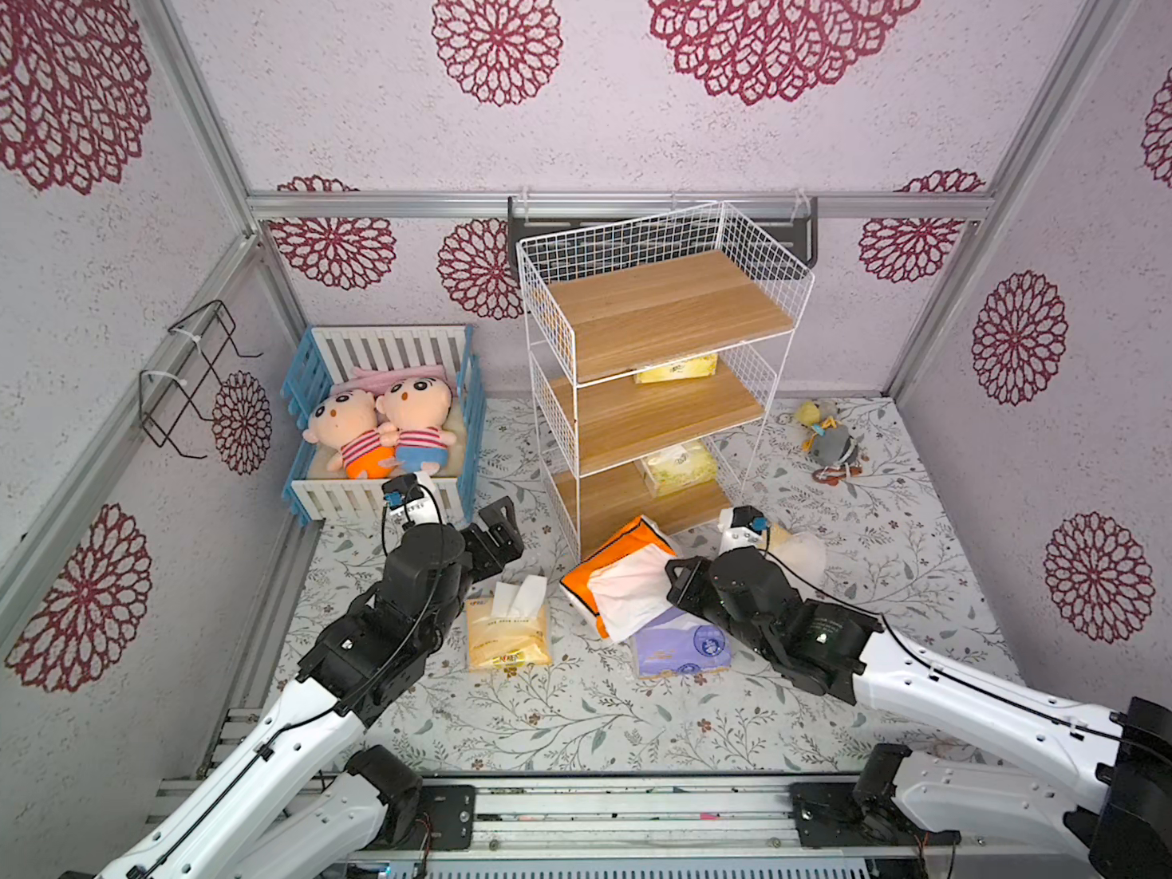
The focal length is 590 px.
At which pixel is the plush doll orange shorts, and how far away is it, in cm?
(348, 423), 102.0 cm
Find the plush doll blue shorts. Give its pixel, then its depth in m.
(419, 410), 1.009 m
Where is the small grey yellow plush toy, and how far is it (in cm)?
(830, 444), 108.6 cm
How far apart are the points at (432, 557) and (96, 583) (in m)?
0.465
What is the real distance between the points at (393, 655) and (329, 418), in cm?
61.2
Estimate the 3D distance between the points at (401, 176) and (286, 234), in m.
0.238
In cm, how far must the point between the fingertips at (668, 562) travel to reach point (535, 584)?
20.0
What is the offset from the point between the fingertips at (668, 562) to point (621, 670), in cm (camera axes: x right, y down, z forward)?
-5.9, 17.6, 8.5
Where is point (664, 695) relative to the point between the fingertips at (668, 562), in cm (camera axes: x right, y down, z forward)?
0.3, 20.5, 6.3
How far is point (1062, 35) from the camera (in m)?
0.795
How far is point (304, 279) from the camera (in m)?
1.066
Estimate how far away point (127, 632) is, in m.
0.733
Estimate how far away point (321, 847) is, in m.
0.565
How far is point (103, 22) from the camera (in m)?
0.690
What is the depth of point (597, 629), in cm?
77.4
